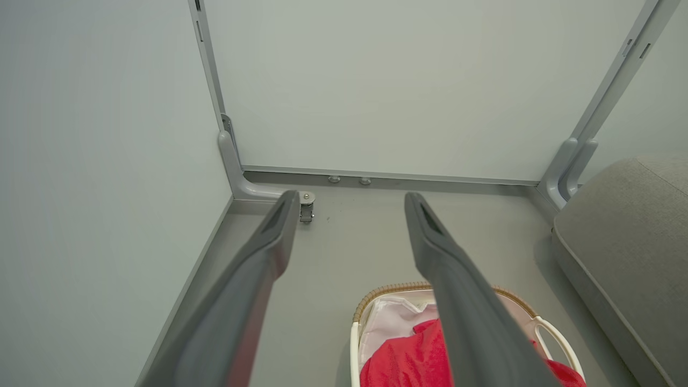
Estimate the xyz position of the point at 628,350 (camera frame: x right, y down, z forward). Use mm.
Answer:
(506, 302, 429)

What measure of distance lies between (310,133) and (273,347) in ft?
1.632

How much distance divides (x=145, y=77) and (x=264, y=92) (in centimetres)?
31.5

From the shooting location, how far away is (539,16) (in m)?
0.545

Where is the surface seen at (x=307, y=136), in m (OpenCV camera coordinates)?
(-0.104, -0.128, 0.709)

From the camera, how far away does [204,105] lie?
49.6 cm

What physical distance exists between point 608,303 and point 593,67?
542 mm

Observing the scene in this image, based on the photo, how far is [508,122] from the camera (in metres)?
0.694

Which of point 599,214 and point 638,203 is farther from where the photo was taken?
point 599,214

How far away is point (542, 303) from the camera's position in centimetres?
57.2

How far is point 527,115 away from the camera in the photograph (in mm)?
684

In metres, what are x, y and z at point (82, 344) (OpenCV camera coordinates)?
(-0.284, 0.174, 0.258)

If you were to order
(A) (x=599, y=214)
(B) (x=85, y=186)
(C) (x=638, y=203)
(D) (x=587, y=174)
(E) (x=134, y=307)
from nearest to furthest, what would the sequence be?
(B) (x=85, y=186) < (E) (x=134, y=307) < (C) (x=638, y=203) < (A) (x=599, y=214) < (D) (x=587, y=174)

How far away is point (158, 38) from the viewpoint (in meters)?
0.353

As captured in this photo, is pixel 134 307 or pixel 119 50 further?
pixel 134 307

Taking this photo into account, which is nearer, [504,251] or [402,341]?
[402,341]

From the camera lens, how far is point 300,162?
0.759m

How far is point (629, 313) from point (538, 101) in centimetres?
49.9

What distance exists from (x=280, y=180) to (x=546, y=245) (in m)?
0.800

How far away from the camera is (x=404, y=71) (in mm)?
611

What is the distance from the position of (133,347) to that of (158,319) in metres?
0.056

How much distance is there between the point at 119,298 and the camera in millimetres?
311

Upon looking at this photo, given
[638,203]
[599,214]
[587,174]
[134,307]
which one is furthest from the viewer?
[587,174]
